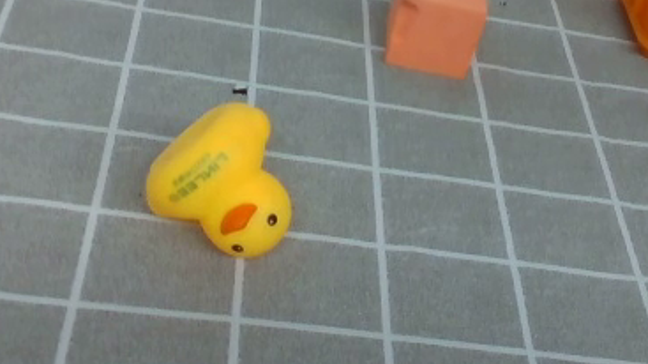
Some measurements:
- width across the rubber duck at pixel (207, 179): 4 cm
